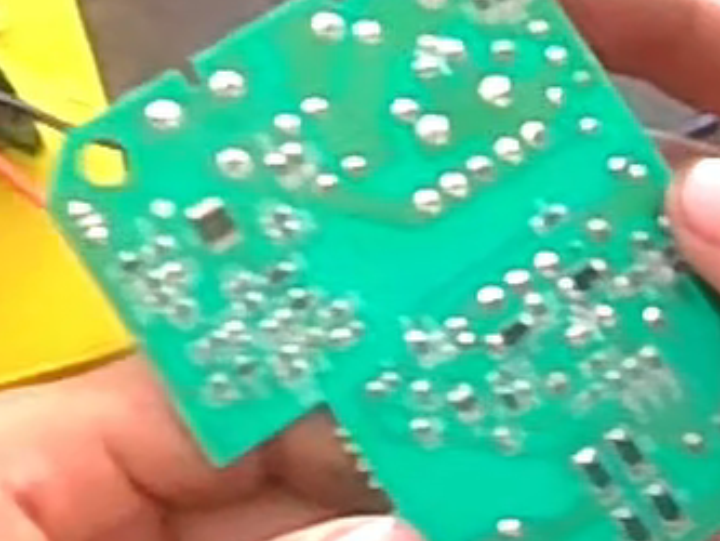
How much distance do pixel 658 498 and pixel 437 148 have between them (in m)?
0.062

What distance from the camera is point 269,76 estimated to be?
24.0cm

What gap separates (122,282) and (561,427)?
0.221 feet

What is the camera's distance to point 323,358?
23.0 cm

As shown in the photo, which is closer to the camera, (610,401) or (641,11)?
(610,401)

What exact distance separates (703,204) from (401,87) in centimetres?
4.9

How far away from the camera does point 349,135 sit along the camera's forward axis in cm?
23.9

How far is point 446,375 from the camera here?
23.2cm

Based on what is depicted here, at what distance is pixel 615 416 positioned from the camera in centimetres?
23.3

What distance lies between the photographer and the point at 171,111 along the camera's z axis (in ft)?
0.777

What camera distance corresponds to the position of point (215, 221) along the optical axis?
0.233m

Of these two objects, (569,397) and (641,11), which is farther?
(641,11)

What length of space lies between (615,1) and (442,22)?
0.128 ft

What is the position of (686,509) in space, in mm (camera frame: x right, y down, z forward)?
(49, 35, 230)

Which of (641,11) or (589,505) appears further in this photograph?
(641,11)

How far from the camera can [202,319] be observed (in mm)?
230

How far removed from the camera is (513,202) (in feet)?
0.783

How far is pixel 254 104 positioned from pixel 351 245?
1.01 inches

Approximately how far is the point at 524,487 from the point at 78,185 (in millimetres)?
78

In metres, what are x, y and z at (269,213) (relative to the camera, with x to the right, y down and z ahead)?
(-0.013, -0.008, 0.234)

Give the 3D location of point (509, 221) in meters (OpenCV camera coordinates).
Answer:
(0.023, -0.007, 0.238)
